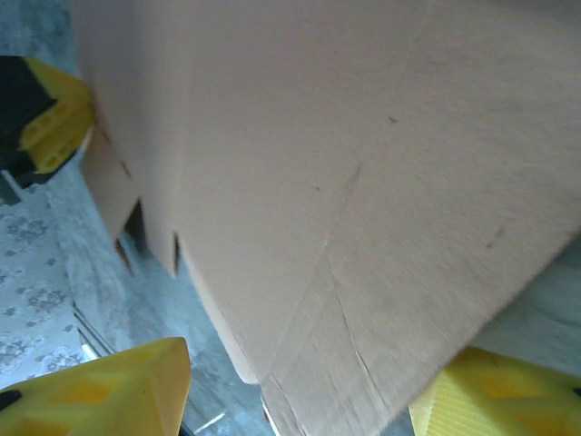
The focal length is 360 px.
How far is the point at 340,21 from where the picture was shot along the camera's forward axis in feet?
0.327

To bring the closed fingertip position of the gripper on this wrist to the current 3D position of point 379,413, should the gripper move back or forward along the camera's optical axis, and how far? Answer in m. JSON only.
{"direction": "forward", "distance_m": 0.028}

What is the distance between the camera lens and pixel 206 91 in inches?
6.13

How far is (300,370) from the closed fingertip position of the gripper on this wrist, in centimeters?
6.5

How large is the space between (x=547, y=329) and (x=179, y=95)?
0.170 metres

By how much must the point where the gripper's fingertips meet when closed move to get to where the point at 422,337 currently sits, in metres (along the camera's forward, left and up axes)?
(0.009, -0.037, 0.001)

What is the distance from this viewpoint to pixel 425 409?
79 millimetres

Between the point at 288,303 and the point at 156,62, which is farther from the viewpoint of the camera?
the point at 156,62

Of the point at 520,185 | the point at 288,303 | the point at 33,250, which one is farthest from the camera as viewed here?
the point at 33,250

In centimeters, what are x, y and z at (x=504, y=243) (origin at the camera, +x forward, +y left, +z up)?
(8.2, -4.9, -0.6)

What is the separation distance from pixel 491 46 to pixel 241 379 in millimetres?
190

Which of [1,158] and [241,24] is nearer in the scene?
[241,24]

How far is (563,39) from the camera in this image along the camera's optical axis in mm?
67

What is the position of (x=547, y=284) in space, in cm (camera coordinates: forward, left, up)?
(7.8, -5.7, -1.5)

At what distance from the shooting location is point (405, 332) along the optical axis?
106 millimetres

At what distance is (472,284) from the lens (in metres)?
0.089

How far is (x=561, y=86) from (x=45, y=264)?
0.655 m

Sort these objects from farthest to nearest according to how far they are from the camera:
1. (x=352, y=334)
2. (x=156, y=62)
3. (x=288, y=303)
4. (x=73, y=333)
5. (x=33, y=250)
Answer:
(x=73, y=333) → (x=33, y=250) → (x=156, y=62) → (x=288, y=303) → (x=352, y=334)

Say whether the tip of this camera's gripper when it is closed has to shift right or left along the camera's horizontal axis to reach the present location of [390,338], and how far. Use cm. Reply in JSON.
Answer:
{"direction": "right", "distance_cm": 3.0}

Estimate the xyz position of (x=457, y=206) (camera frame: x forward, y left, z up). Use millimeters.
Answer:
(88, -41, 3)

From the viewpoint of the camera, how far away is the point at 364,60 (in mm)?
97

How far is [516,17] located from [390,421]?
121 mm

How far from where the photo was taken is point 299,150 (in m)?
0.123

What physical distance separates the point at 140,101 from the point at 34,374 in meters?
0.564

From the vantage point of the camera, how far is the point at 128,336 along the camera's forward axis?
358mm

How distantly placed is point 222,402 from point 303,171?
173 mm

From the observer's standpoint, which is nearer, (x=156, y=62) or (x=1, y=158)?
(x=156, y=62)
